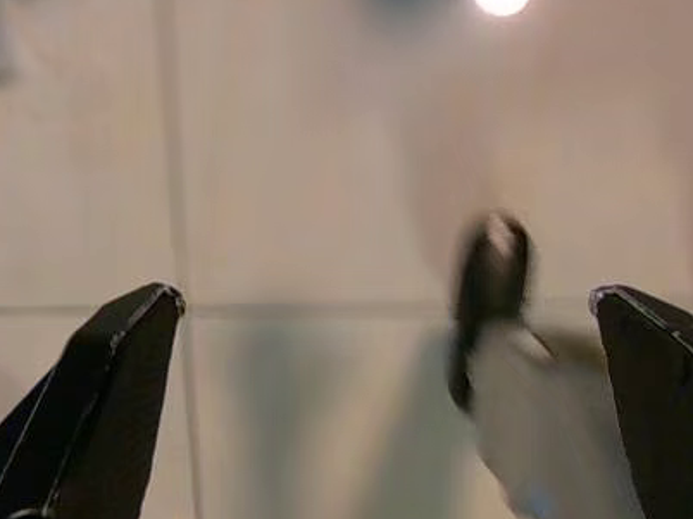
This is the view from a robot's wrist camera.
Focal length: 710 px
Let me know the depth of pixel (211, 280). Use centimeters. 71.2 cm
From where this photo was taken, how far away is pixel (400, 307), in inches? 27.1 in
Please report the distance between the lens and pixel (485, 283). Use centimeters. 66.5 cm
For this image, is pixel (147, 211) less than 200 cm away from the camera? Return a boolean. true
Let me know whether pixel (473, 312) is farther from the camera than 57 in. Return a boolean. false
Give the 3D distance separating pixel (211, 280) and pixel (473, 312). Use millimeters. 261 mm
